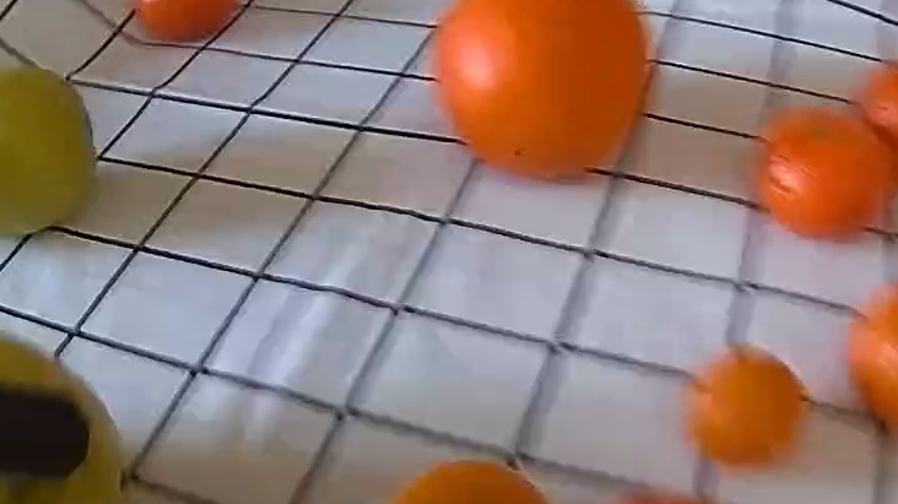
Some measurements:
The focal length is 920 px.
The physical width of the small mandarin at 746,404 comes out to 0.029 m.
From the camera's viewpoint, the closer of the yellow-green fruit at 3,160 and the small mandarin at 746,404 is the small mandarin.
